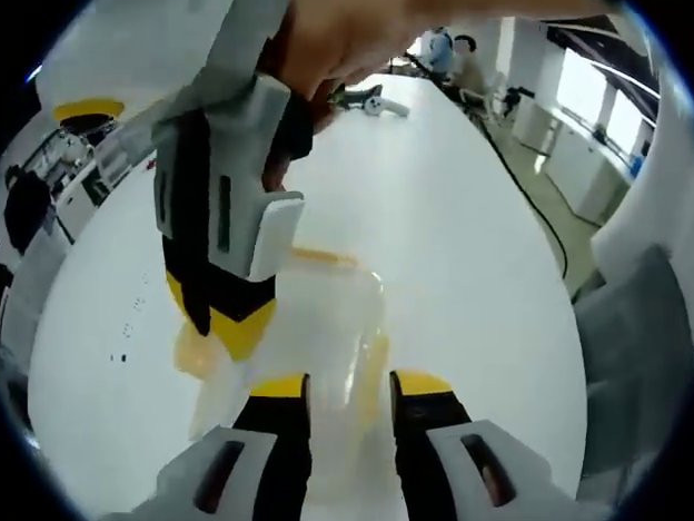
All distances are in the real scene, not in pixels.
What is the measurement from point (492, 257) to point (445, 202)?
0.116 metres

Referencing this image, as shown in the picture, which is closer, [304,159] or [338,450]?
[338,450]

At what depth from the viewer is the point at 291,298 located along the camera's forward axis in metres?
0.240

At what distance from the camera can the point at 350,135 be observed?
1.600 feet

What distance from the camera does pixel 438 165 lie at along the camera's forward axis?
40.3 cm

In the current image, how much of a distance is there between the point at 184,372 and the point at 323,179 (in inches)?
13.35

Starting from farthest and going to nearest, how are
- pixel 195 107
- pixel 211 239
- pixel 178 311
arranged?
pixel 178 311
pixel 211 239
pixel 195 107

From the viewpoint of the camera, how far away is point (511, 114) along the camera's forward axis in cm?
266.5

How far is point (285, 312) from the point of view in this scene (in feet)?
0.756

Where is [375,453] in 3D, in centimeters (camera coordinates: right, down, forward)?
(2.3, 15.9, 14.6)

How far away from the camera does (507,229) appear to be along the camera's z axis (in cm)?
29.5

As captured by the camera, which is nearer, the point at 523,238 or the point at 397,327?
the point at 397,327

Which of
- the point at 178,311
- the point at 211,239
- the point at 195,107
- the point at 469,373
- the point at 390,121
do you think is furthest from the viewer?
the point at 390,121

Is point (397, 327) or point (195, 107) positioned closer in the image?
point (195, 107)

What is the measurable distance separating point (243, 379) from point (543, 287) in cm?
36.9

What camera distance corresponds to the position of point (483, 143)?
0.496 meters

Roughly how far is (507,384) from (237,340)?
23.7 cm

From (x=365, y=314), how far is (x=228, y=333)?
149 millimetres

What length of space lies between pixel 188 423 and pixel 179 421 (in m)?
0.013

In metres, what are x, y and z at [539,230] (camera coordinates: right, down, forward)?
(0.322, -0.051, 0.295)

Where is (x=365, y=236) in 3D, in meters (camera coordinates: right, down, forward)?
(0.023, -0.030, 0.290)

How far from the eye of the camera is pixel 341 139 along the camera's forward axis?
0.472 meters

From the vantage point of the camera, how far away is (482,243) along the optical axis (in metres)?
0.280
